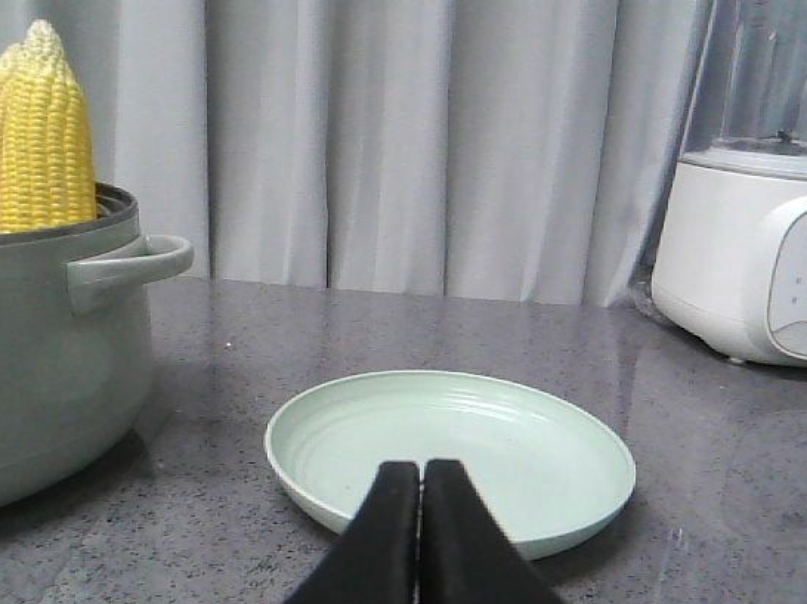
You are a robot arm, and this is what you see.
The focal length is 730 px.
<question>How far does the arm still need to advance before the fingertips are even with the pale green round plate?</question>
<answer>approximately 25.5 cm</answer>
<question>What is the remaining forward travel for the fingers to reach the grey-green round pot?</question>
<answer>approximately 20.2 cm</answer>
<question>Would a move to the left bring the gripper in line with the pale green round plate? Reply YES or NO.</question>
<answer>NO</answer>
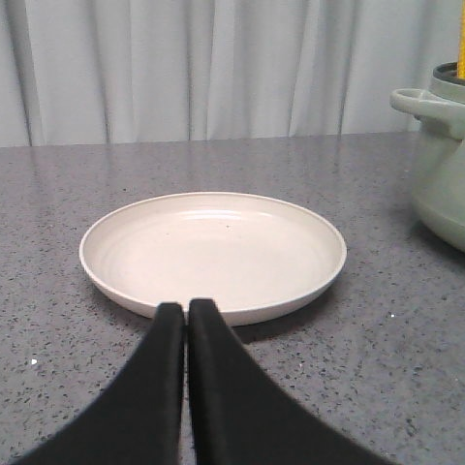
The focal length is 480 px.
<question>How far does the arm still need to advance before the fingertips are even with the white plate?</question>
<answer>approximately 23.9 cm</answer>
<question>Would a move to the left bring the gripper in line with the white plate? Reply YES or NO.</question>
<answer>NO</answer>
